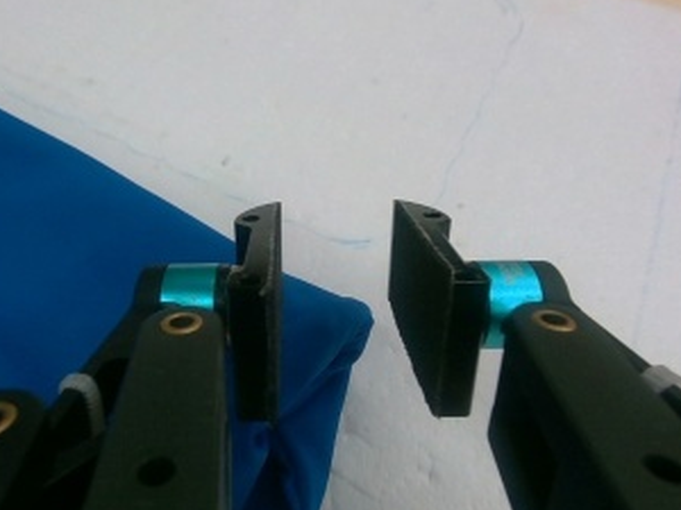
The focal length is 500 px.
**Taking 10 centimeters as the threshold, is the surface at (171, 291) beyond it from the camera?**
No

**Need depth of the surface at (582, 3) from the camera. Answer in centimetres. Tell me briefly.**
25.1 centimeters.

**How far is the surface at (296, 282) from me, looking through this camera? Answer in centimetres. Tell me briefly.**
Maybe 14.5 centimeters.

**Is the surface at (230, 309) or is the surface at (364, 388) the farther one from the camera? Answer in a sentence.**
The surface at (364, 388) is the more distant one.

